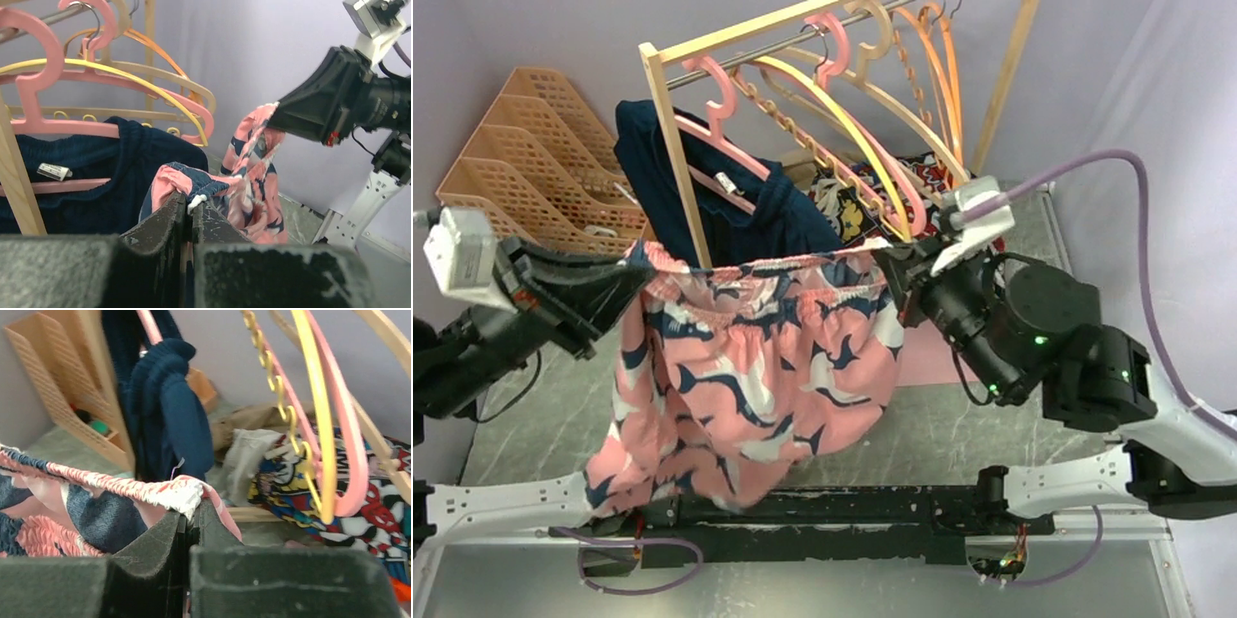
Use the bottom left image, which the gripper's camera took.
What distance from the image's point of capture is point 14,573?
3.3 cm

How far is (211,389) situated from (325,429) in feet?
2.20

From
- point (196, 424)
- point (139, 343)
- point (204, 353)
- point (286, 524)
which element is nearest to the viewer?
point (196, 424)

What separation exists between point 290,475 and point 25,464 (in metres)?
0.48

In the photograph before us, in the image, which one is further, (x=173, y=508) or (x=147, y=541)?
(x=173, y=508)

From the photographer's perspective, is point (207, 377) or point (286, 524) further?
point (207, 377)

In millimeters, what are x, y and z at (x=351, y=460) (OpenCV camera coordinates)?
(111, -3, 240)

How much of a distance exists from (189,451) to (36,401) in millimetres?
723

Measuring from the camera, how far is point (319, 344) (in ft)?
0.87

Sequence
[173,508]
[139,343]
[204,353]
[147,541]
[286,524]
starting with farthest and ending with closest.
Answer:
1. [204,353]
2. [286,524]
3. [139,343]
4. [173,508]
5. [147,541]

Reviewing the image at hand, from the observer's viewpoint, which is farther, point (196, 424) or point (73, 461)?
point (73, 461)

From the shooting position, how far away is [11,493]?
0.20 m

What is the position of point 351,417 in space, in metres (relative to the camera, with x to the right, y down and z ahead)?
(0.111, -0.036, 0.240)

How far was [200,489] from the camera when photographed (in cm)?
13.6

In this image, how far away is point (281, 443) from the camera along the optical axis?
0.65 metres

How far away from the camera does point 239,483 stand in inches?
26.17

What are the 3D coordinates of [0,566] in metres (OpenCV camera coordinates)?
(-0.021, 0.011, 0.033)

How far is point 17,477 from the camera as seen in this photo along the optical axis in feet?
0.65

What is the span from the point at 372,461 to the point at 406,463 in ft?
0.19

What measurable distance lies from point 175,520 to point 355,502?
18.5 cm

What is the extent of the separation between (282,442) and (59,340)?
551 mm

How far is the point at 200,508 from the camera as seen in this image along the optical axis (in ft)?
0.41

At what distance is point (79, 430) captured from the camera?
0.79 metres
